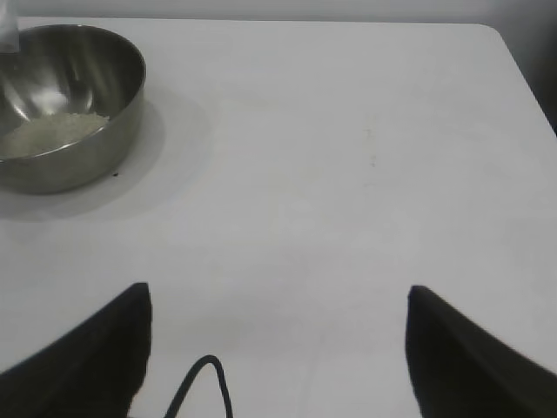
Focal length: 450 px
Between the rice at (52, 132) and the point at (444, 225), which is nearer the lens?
The point at (444, 225).
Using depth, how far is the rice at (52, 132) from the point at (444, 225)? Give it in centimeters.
42.5 centimeters.
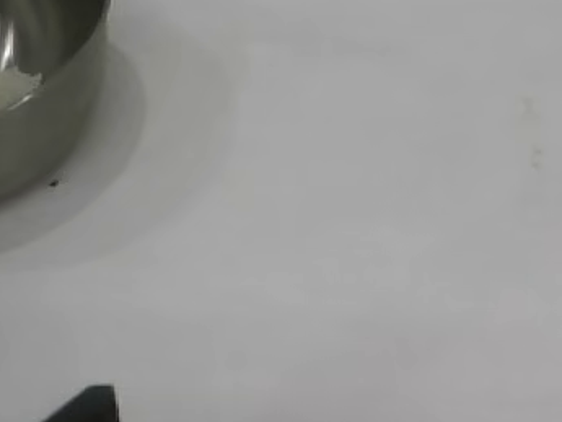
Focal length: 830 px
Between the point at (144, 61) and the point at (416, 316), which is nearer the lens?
The point at (416, 316).
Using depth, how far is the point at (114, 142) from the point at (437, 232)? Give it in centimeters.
19.7 centimeters.
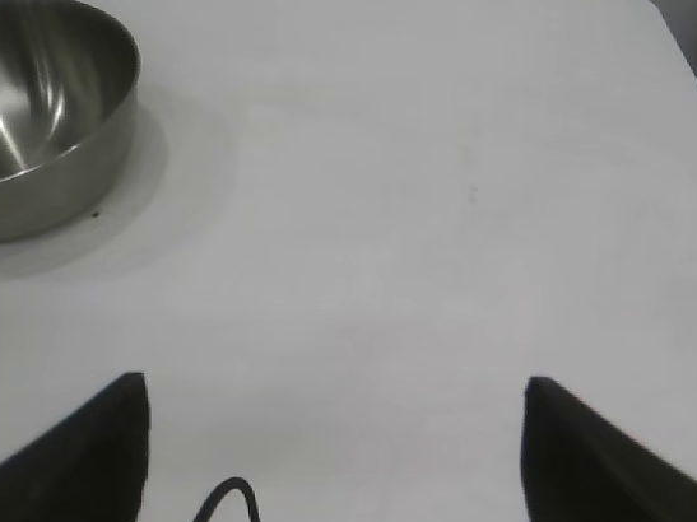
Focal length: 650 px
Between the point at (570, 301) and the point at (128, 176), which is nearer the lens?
The point at (570, 301).
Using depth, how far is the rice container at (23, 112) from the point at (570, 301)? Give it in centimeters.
42.6 centimeters.
